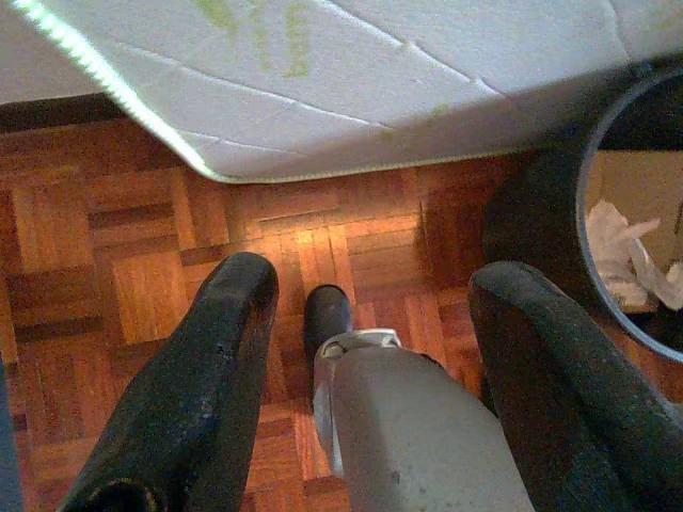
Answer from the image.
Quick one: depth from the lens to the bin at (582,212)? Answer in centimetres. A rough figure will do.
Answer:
34cm
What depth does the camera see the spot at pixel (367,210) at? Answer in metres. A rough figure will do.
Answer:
0.64m
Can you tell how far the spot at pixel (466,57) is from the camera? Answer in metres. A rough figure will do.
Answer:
0.28m
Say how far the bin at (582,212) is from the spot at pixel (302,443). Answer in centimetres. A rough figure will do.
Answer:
48cm
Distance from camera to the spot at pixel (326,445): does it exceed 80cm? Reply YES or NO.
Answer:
NO
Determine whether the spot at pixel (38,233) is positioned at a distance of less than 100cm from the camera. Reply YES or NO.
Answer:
YES
